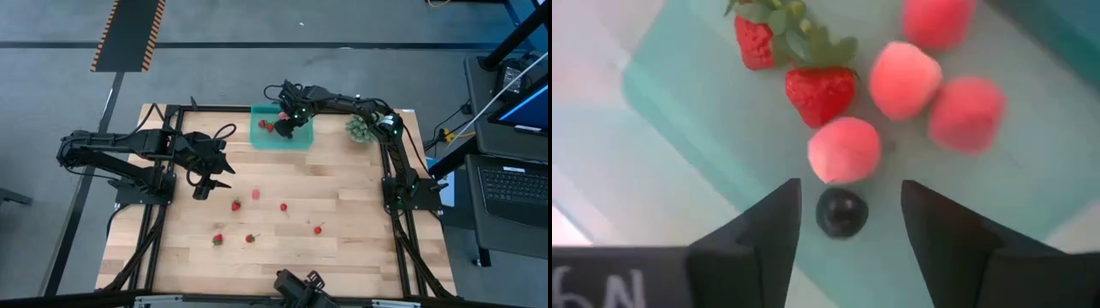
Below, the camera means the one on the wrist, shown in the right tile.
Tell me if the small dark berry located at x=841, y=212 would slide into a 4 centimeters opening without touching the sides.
yes
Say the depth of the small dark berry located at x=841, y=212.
around 0.136 meters
